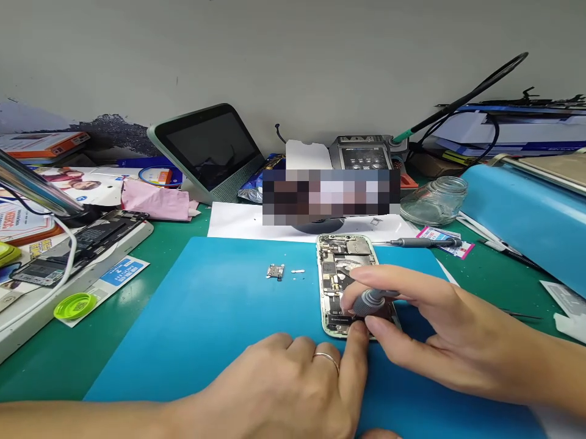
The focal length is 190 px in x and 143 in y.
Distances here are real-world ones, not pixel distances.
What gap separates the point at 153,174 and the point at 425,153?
21.64 inches

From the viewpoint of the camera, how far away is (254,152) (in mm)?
366

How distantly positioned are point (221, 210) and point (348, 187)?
197mm

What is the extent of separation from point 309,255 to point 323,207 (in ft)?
0.297

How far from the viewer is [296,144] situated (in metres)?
0.349

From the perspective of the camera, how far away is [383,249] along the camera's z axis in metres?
0.260

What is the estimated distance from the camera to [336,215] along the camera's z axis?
27.9cm

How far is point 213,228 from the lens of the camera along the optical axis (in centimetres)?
28.1

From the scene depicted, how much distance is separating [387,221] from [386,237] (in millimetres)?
48

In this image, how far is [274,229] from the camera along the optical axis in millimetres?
284

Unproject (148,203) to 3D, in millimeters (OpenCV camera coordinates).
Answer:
(-218, -32, 281)

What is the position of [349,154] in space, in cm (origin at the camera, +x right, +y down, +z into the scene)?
(8.7, -13.4, 29.5)

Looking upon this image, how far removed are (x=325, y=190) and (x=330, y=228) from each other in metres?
0.074

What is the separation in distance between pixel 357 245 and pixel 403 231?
0.086 meters

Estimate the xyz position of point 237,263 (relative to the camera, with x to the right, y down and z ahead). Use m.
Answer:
(-0.070, 0.071, 0.240)

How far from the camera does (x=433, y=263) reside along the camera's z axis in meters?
0.245

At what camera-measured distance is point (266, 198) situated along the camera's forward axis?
21.1cm

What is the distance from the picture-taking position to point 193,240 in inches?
10.58
